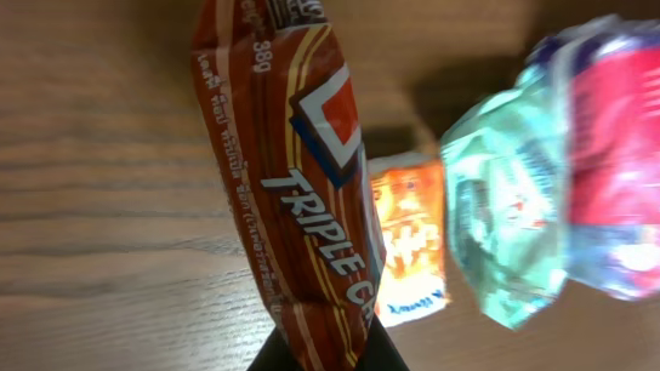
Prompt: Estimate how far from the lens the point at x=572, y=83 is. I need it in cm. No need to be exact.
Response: 17cm.

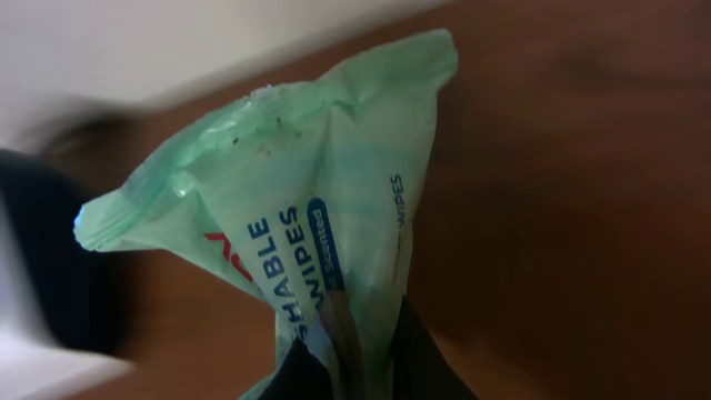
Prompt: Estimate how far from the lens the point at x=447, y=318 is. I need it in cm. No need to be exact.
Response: 16cm.

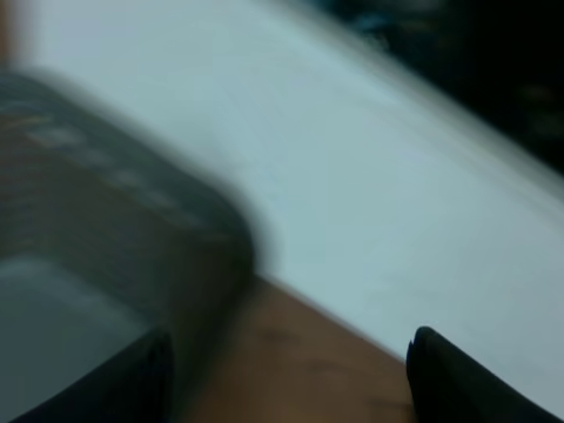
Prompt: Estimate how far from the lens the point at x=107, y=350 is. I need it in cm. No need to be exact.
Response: 45cm.

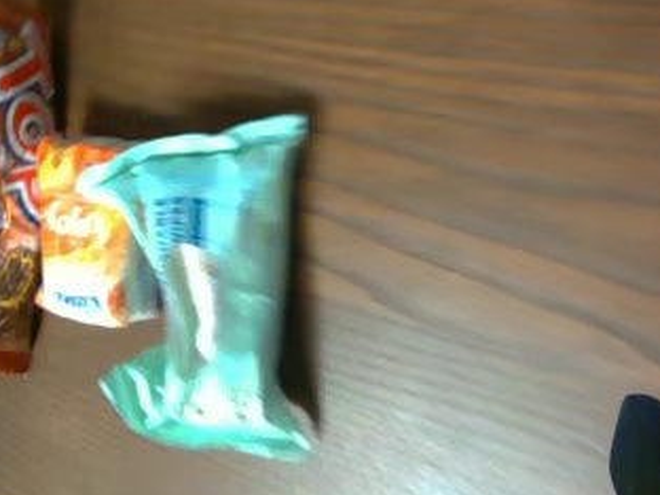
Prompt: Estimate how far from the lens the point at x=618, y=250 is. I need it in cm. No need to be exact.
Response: 22cm.

